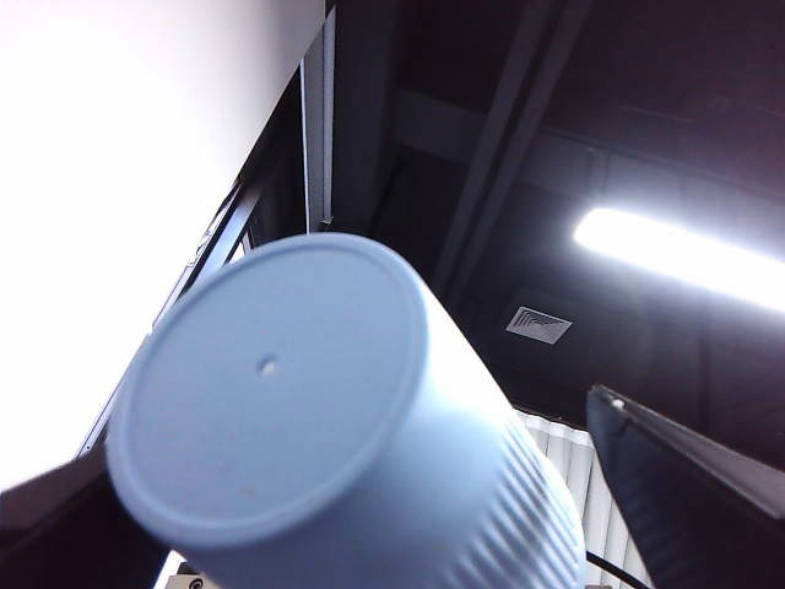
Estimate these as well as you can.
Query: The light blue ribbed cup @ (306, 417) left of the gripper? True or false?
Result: true
